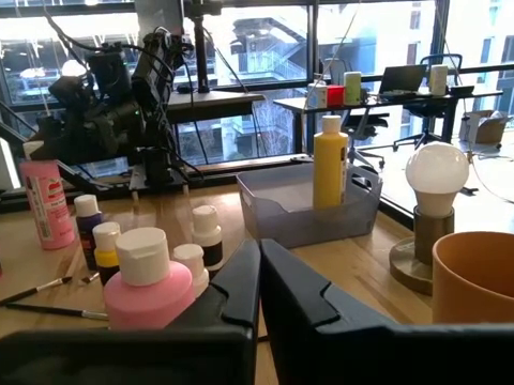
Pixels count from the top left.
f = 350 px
Input: If someone wants the gripper to back off from the orange cup, which way, right or left, should they move it in the camera's view?
(A) right (B) left
Output: (B) left
Input: Swiping the yellow bottle near <329, 139> away from the gripper: right or left, from the camera's view?
(A) right (B) left
Output: (A) right
Input: Rotate this picture by 180°. Which side is the orange cup on relative to the paintbrush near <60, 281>, left or right?
(A) left (B) right
Output: (A) left
Input: Would a gripper starting at the left edge of the image have more or less risk of hitting the paintbrush than one at the right edge?
(A) more (B) less
Output: (A) more
Input: From the camera's view, which side of the yellow bottle near <329, 139>, left or right, is nearer to the gripper?
(A) right (B) left
Output: (B) left
Input: With a depth crop keeping only points closer than some threshold, which of the yellow bottle near <329, 139> or the orange cup could be kept while the other is removed?
(A) the orange cup (B) the yellow bottle
Output: (A) the orange cup
